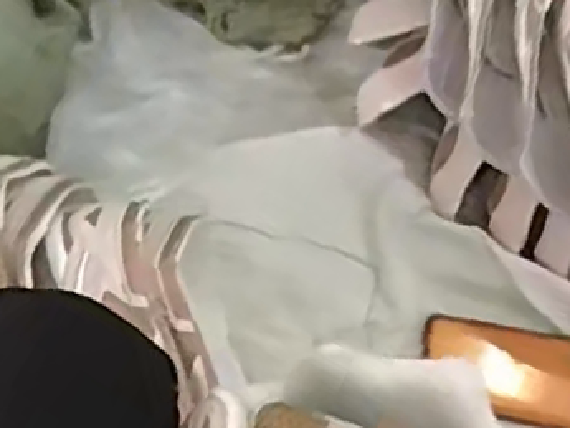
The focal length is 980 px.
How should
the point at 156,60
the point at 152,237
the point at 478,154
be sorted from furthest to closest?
the point at 156,60 → the point at 478,154 → the point at 152,237

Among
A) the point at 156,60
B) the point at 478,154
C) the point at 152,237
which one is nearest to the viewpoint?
the point at 152,237

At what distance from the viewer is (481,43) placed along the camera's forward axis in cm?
73.6

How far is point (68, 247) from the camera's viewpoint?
61.1 centimetres

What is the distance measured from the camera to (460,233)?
2.644 ft

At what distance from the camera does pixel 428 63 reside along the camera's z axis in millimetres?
762

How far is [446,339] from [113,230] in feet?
0.984

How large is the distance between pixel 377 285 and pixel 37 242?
11.58 inches

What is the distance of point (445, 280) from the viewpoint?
79.8cm

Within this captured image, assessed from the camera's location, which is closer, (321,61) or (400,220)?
(400,220)

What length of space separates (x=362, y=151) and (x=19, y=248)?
13.75 inches

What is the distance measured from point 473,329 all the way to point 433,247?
0.075m

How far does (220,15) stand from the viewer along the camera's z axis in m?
0.913

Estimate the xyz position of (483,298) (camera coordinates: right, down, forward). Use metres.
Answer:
(0.159, 0.068, 0.795)

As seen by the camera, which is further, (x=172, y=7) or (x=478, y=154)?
(x=172, y=7)

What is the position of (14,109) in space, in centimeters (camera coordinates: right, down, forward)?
(-21.7, -8.3, 77.3)

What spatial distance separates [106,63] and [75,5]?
0.057 metres

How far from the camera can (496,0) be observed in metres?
0.735

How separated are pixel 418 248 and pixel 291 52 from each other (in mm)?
245

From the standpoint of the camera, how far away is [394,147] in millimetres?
857

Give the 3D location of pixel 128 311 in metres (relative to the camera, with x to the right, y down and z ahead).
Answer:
(-0.095, 0.059, 0.589)

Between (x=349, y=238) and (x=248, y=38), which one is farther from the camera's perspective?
(x=248, y=38)

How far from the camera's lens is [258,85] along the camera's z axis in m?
0.912
